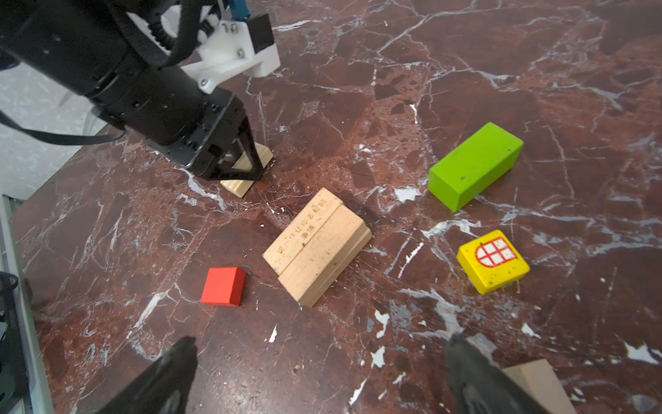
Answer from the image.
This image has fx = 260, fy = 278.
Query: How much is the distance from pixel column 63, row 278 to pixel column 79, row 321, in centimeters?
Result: 8.0 centimeters
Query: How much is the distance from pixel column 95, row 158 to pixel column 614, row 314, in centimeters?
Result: 64.4 centimeters
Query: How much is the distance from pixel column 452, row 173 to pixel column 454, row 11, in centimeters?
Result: 25.2 centimeters
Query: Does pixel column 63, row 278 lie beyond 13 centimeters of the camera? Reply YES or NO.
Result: YES
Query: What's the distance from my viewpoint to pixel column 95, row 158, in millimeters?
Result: 425 millimeters
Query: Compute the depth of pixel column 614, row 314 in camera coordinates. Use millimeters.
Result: 164 millimeters
